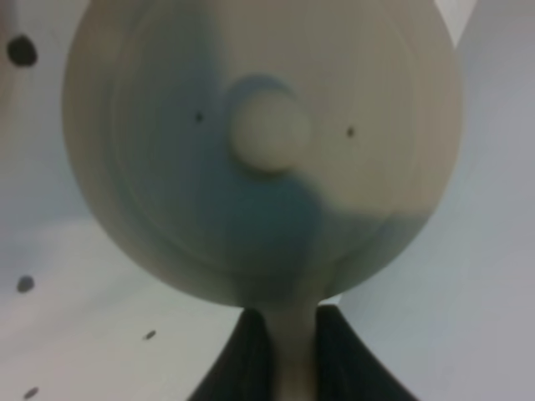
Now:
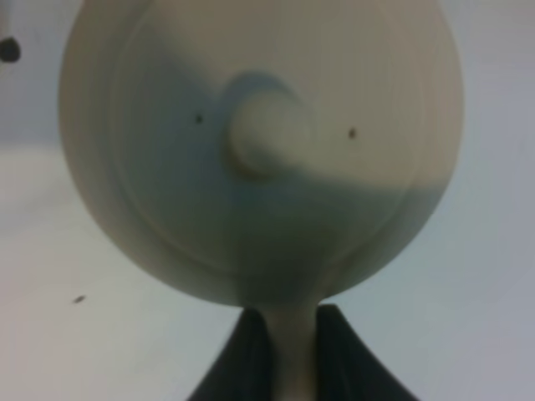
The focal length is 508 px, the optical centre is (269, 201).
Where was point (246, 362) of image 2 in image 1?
on the gripper
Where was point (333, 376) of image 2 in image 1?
on the gripper
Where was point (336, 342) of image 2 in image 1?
on the gripper
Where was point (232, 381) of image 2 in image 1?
on the gripper
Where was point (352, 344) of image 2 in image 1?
on the gripper
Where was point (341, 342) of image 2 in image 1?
on the gripper
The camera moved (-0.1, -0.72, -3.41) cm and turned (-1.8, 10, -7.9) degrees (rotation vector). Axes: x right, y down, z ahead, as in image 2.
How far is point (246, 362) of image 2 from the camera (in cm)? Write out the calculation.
Same point in image 1: it moves with the camera, so can't triangulate
Depth ≈ 9.1 cm
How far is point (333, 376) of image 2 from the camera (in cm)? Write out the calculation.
Same point in image 1: it moves with the camera, so can't triangulate
Depth ≈ 8.9 cm
